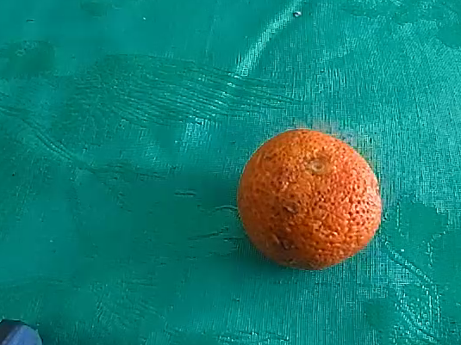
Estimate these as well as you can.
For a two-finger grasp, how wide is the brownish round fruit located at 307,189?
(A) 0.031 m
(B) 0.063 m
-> A
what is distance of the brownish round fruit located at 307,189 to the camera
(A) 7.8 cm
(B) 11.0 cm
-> B
